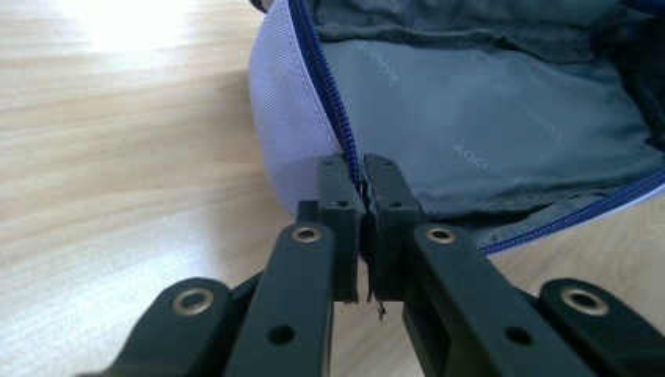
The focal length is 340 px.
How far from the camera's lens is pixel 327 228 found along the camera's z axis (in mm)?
78

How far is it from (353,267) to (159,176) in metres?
0.152

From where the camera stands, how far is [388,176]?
3.96 inches

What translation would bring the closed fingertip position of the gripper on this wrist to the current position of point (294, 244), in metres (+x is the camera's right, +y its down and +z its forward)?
(-0.013, 0.017, -0.035)

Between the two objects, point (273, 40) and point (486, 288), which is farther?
point (273, 40)

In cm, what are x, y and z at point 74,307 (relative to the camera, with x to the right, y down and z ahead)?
(-11.4, 5.2, 14.9)

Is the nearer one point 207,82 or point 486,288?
point 486,288

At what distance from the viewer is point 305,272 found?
64 mm

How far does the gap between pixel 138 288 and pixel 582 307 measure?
0.173 meters

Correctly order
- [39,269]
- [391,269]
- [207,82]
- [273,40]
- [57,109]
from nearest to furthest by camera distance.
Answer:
[391,269] → [273,40] → [39,269] → [57,109] → [207,82]

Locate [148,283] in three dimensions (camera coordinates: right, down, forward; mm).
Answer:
(-90, 46, 164)

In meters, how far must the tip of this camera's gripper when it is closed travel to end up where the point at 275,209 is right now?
0.110

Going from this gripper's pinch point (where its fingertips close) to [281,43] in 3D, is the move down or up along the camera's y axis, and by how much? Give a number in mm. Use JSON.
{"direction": "up", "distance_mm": 45}

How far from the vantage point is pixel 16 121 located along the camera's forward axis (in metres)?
0.179

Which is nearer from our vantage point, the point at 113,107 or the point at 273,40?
the point at 273,40

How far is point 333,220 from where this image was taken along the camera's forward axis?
0.084 m

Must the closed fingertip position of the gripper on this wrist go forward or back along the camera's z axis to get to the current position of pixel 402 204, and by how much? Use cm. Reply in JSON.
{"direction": "back", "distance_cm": 2.4}

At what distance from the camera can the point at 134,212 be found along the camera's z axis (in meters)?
0.178

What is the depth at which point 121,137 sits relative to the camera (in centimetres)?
19.6

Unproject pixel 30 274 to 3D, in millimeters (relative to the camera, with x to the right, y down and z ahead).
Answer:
(-133, 38, 149)

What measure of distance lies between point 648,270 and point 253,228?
0.365 meters

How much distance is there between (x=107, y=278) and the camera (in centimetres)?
15.9

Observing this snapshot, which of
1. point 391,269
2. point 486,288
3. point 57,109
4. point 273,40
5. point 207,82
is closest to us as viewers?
point 486,288

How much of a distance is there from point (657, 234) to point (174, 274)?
0.458 metres

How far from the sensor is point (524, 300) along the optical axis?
5.5 cm

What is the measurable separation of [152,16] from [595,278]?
41.2 cm
